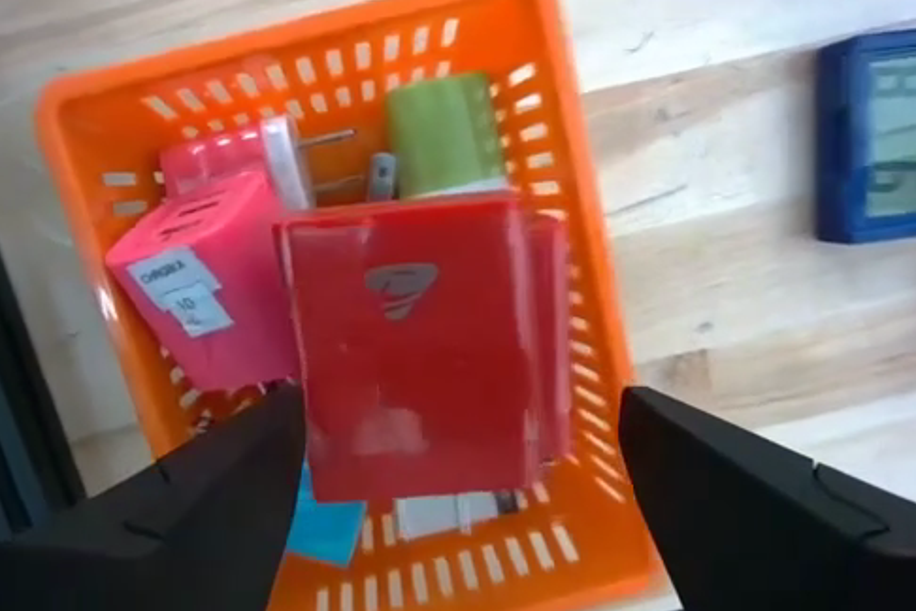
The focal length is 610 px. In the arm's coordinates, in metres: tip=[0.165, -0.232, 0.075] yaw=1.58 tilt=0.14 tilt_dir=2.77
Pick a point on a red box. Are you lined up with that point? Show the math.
Red box: pixel (417, 342)
Going straight down, the gripper lands at: (466, 402)
Offset right in the picture ~ -0.009 m
Offset up in the picture ~ 0.012 m
Picture right, in the arm's axes = (cos(yaw), sin(yaw)) = (cos(1.58), sin(1.58)) = (-0.009, 1.000)
Picture up, in the arm's axes = (-sin(yaw), cos(yaw)) = (-1.000, -0.009)
Move = offset right * picture right + offset up * picture up = -0.009 * (-0.009, 1.000) + 0.012 * (-1.000, -0.009) = (-0.012, -0.009) m
New position = tip + move = (0.165, -0.232) + (-0.012, -0.009) = (0.153, -0.241) m
Length of the move = sqrt((-0.012)**2 + (-0.009)**2) = 0.015 m
Lined up (within 0.02 m)? 0.015 < 0.02, so yes
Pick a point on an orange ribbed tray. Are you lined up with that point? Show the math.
Orange ribbed tray: pixel (583, 221)
Going straight down, the gripper lands at: (466, 402)
Offset right in the picture ~ 0.028 m
Offset up in the picture ~ 0.031 m
Picture right, in the arm's axes = (cos(yaw), sin(yaw)) = (cos(1.58), sin(1.58)) = (-0.009, 1.000)
Picture up, in the arm's axes = (-sin(yaw), cos(yaw)) = (-1.000, -0.009)
Move = offset right * picture right + offset up * picture up = 0.028 * (-0.009, 1.000) + 0.031 * (-1.000, -0.009) = (-0.031, 0.028) m
New position = tip + move = (0.165, -0.232) + (-0.031, 0.028) = (0.134, -0.204) m
Length of the move = sqrt((-0.031)**2 + 0.028**2) = 0.042 m
Lined up (within 0.02 m)? 0.042 >= 0.02, so no
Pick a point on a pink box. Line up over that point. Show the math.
Pink box: pixel (191, 285)
Going straight down, the gripper lands at: (466, 402)
Offset right in the picture ~ -0.054 m
Offset up in the picture ~ 0.019 m
Picture right, in the arm's axes = (cos(yaw), sin(yaw)) = (cos(1.58), sin(1.58)) = (-0.009, 1.000)
Picture up, in the arm's axes = (-sin(yaw), cos(yaw)) = (-1.000, -0.009)
Move = offset right * picture right + offset up * picture up = -0.054 * (-0.009, 1.000) + 0.019 * (-1.000, -0.009) = (-0.019, -0.054) m
New position = tip + move = (0.165, -0.232) + (-0.019, -0.054) = (0.146, -0.286) m
Length of the move = sqrt((-0.019)**2 + (-0.054)**2) = 0.057 m
Lined up before moving (within 0.02 m)? 0.057 >= 0.02, so no
